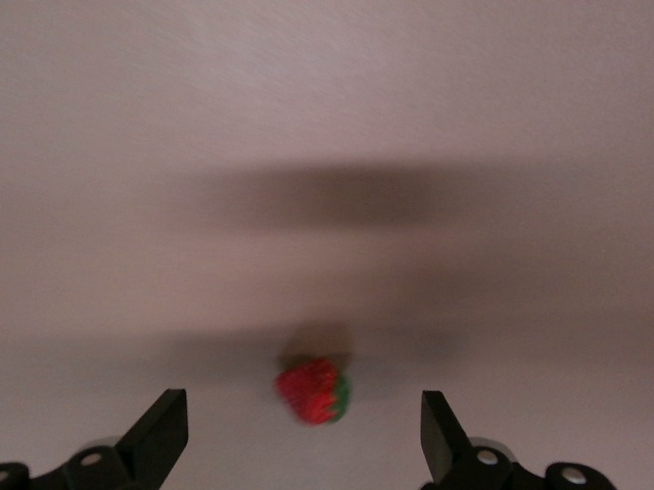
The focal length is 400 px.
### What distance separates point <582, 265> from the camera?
19.2 cm

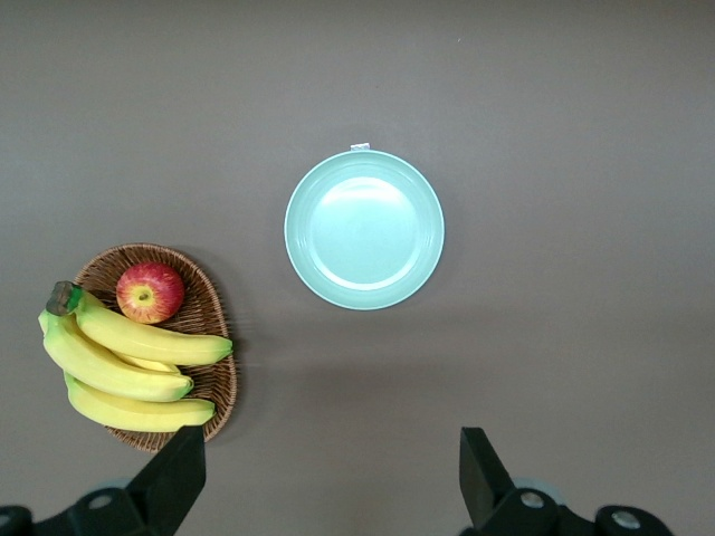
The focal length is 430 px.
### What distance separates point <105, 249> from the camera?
56.8 cm

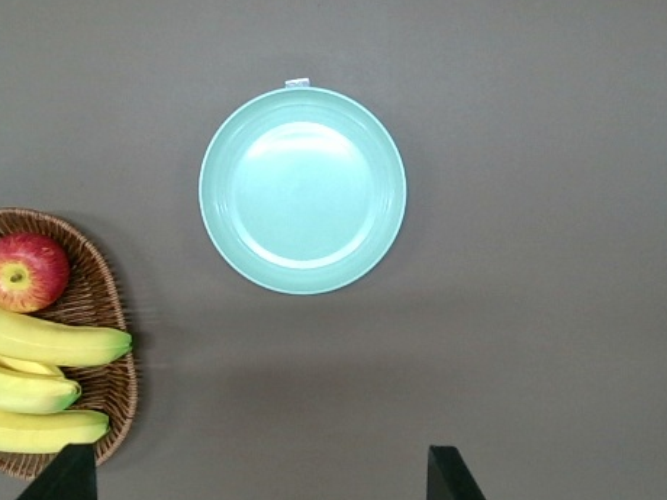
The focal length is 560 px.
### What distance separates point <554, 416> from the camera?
59.0 cm

